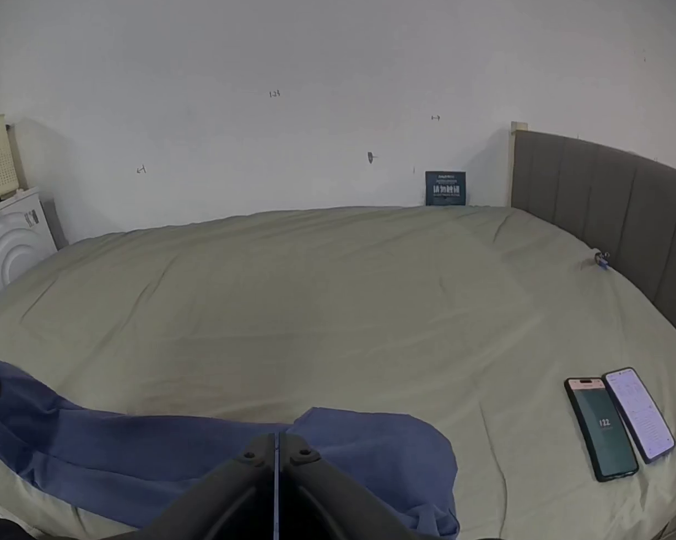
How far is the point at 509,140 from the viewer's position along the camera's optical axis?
1137 mm

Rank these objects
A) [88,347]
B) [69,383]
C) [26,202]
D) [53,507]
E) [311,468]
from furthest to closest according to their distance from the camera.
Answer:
[26,202] → [88,347] → [69,383] → [53,507] → [311,468]

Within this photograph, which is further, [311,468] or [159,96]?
[159,96]

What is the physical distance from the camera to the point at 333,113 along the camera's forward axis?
1115 millimetres

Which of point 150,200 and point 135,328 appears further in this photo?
point 150,200

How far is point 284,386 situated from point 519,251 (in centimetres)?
65.3

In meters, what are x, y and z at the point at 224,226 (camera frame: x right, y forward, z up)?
(-0.392, 1.041, 0.159)

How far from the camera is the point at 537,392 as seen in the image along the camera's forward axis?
1.161 ft

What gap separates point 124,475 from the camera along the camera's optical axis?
8.36 inches

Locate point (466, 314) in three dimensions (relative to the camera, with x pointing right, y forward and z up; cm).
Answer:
(22.4, 51.2, -7.1)

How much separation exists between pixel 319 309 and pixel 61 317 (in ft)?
2.02

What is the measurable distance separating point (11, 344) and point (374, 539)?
0.86 meters

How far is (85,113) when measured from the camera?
1.00 m

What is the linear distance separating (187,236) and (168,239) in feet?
0.24

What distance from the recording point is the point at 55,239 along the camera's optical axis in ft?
4.12

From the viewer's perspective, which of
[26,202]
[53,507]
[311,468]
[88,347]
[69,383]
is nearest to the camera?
[311,468]

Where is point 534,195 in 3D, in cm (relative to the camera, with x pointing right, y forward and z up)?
(69.9, 96.6, 27.1)

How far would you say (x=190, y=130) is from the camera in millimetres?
1105

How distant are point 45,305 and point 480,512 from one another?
102.3cm

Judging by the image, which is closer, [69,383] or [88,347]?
[69,383]

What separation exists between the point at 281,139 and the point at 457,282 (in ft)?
2.89

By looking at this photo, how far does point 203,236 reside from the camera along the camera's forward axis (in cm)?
95.3

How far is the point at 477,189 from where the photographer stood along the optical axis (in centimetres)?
124.2
